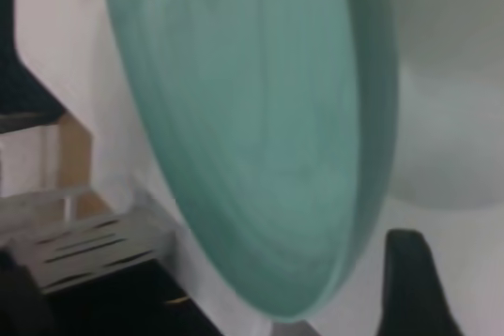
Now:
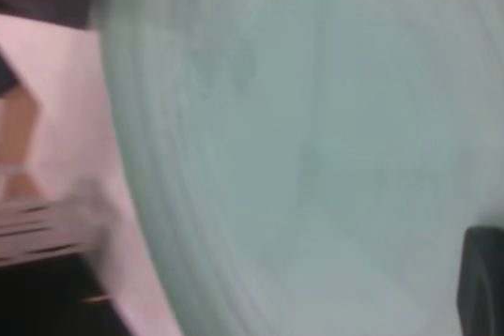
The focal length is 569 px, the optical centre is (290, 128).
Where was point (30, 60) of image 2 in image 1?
[72, 85]
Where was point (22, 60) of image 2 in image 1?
[65, 86]
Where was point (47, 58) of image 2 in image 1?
[87, 81]
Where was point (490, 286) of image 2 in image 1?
on the gripper
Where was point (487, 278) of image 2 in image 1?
on the gripper
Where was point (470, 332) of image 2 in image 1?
on the gripper
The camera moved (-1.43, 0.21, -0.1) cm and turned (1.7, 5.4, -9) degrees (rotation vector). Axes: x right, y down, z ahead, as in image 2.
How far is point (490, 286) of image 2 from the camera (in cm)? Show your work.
In image 1: it moves with the camera, so can't triangulate
Depth ≈ 10.0 cm
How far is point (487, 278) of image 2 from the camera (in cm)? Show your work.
In image 1: it moves with the camera, so can't triangulate
Depth ≈ 10.3 cm
